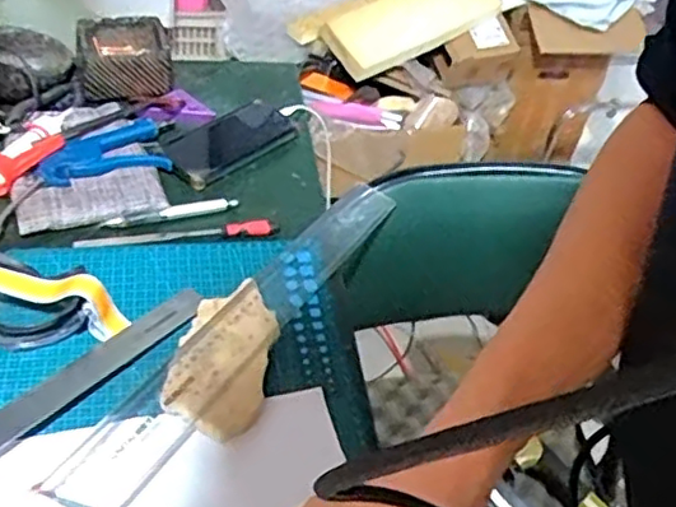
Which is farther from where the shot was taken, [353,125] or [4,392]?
[353,125]

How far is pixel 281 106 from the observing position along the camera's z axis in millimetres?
924

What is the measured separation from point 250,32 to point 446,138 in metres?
0.489

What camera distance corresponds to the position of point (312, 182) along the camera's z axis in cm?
81.9

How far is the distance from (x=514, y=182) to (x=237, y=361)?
43.9 cm

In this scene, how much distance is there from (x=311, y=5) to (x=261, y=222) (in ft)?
3.343

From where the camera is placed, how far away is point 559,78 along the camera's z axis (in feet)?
6.203

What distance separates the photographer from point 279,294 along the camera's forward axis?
67.8 cm

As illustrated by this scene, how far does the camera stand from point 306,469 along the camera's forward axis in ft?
1.922

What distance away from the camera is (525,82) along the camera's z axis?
6.013 ft

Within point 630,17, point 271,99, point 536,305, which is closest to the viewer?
point 536,305

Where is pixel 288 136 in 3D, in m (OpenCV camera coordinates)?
(-0.059, -0.139, 0.876)

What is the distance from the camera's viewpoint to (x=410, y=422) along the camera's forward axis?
3.301 ft

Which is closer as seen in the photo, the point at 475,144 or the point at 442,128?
the point at 442,128

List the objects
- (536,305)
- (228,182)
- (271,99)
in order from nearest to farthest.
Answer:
(536,305)
(228,182)
(271,99)

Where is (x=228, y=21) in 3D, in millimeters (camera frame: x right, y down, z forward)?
(-241, -512, 1593)

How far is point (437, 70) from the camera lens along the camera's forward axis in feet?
5.557

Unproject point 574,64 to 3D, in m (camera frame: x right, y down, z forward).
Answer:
(0.590, -0.473, 1.873)

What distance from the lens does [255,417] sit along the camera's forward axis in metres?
0.580

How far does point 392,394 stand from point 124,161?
0.481m

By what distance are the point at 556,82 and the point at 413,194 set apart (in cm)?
120.6

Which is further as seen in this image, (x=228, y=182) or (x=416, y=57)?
(x=416, y=57)

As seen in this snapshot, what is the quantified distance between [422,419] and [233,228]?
42.9cm
